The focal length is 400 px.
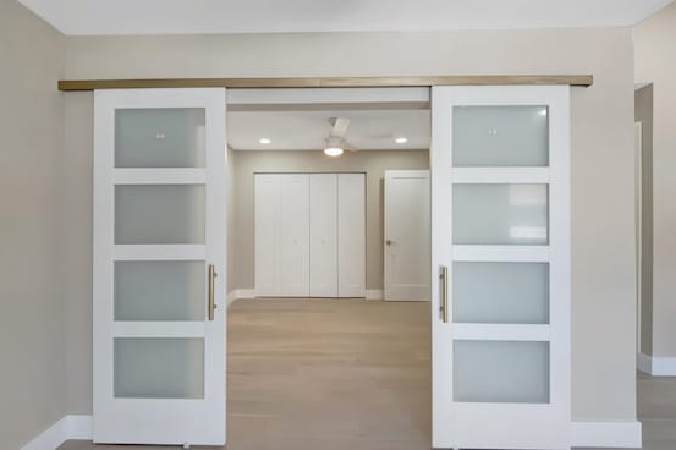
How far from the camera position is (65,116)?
252cm

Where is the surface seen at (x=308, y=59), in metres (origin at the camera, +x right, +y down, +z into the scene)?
(-0.19, -1.08, 2.57)

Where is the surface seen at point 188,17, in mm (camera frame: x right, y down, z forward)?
(-904, -1255, 2360)

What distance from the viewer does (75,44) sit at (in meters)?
2.53

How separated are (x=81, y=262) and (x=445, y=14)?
2.76m

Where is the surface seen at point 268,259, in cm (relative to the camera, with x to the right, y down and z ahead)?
(-125, 62, 706)

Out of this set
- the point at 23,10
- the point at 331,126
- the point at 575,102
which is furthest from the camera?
the point at 331,126

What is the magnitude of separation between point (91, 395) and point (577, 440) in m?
3.09

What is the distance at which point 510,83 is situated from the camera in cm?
248

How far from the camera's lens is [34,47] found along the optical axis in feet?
7.41

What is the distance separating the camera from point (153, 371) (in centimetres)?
252

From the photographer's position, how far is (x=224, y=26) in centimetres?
248

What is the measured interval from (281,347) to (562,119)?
342 centimetres

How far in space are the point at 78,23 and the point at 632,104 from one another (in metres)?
3.50

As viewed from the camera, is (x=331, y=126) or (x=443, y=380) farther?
(x=331, y=126)

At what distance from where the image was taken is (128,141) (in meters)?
2.52

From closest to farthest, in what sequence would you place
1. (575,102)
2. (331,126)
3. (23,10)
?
(23,10) < (575,102) < (331,126)

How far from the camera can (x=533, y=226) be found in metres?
2.55

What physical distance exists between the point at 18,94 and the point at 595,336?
3702 millimetres

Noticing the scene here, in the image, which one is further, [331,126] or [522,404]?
[331,126]

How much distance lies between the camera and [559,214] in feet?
8.18

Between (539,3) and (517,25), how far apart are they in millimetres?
252
